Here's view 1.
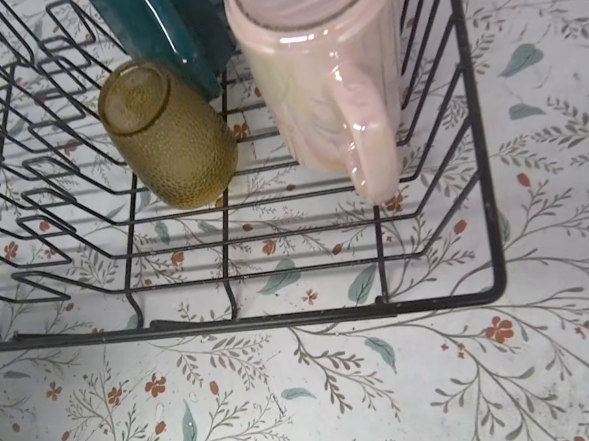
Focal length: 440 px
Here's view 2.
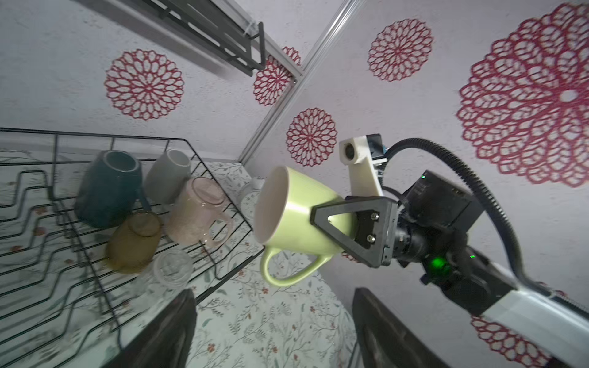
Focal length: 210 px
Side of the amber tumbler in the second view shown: left.
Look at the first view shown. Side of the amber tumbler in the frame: left.
